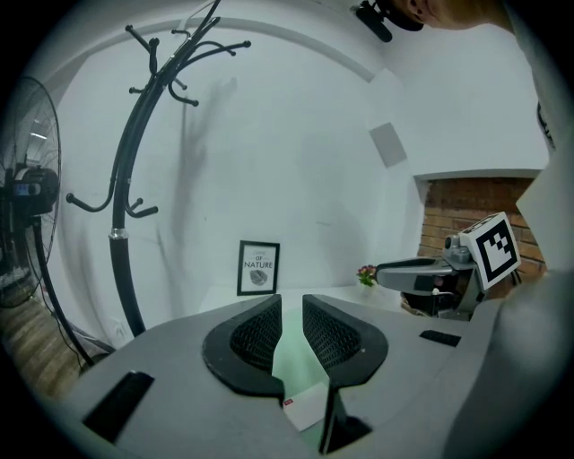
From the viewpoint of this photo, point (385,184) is 0.675m away.
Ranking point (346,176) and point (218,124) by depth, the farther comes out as point (346,176).
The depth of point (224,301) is 0.395m.
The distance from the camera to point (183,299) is 0.428m.
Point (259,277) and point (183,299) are 0.339m apart.
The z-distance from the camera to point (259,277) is 0.483m.
